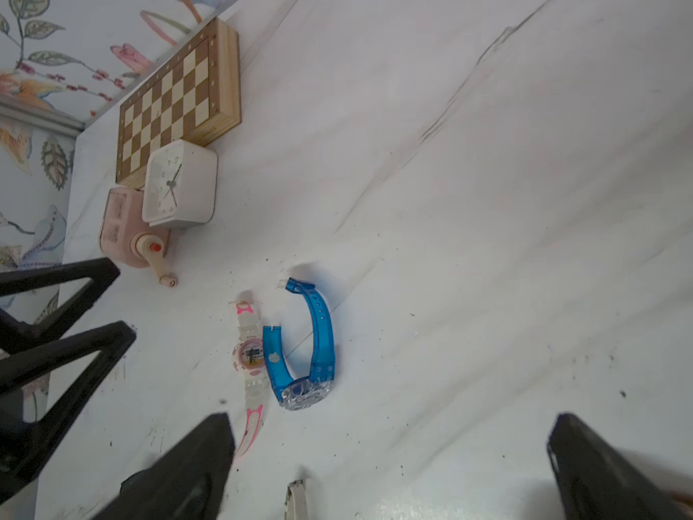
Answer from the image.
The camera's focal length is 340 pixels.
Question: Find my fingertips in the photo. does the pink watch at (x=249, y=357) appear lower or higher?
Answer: higher

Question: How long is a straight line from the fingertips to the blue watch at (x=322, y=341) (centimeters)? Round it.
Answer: 18 centimeters

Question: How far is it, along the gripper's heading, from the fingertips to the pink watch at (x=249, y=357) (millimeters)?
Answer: 167 millimeters

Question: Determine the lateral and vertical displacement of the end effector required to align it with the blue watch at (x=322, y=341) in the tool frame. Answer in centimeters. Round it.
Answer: 5 centimeters left; 10 centimeters down

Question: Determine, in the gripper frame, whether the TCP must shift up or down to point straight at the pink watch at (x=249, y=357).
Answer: down

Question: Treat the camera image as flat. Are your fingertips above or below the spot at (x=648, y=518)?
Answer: above

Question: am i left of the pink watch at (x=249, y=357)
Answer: no

